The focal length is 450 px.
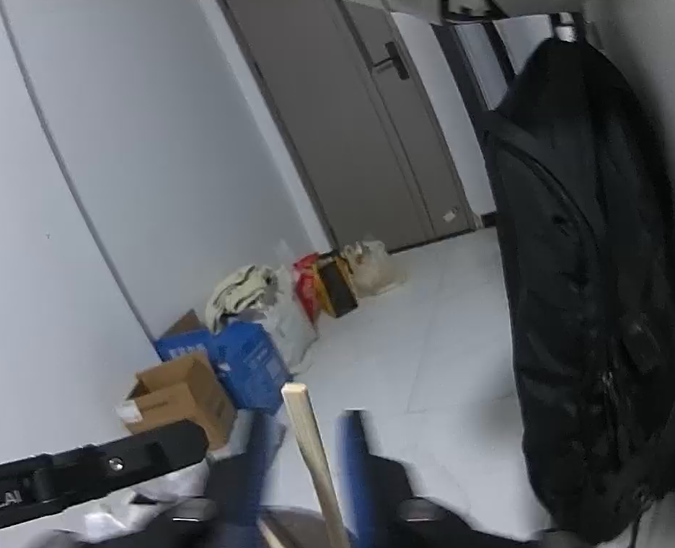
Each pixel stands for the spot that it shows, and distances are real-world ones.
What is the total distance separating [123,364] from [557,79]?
1307 mm

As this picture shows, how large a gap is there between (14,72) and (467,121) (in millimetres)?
2004

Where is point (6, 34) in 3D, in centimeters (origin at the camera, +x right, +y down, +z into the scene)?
(-106.6, -82.4, 100.3)

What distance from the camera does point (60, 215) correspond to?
1132 millimetres

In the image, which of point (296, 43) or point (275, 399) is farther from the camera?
point (296, 43)

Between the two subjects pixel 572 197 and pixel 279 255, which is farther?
pixel 279 255

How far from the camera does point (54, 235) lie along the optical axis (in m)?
1.101

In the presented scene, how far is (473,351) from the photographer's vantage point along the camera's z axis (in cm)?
129.6

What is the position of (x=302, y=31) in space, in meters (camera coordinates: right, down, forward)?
(-0.170, -1.326, 2.163)

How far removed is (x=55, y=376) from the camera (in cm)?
99.1

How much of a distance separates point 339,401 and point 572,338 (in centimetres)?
113.6

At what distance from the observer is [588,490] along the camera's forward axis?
1.007ft

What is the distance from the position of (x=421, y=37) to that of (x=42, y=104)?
5.723 feet

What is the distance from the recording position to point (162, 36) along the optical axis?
1.786m

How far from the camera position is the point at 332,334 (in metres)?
1.814

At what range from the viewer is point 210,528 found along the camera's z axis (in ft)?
0.246

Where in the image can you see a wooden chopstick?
(313,469)

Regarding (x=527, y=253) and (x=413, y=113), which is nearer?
(x=527, y=253)
